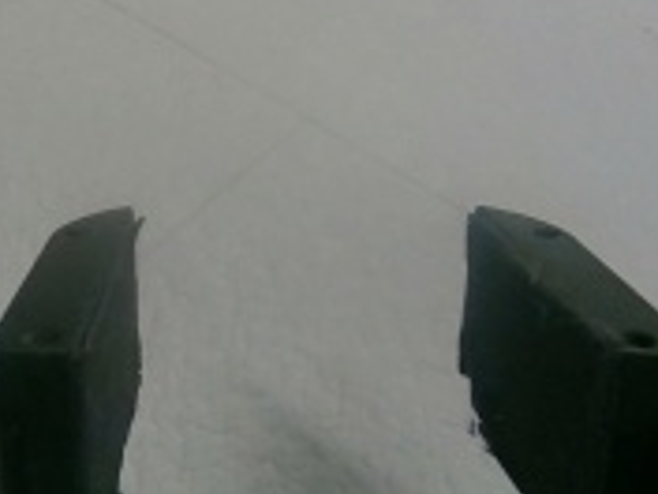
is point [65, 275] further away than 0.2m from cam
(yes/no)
No
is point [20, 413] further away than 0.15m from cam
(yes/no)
No
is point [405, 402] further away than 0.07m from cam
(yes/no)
Yes
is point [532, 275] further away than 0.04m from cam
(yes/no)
Yes
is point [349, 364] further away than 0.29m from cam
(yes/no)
No
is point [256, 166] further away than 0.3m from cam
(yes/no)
No
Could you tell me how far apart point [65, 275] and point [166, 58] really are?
About 0.120m
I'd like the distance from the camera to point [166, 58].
About 0.191m
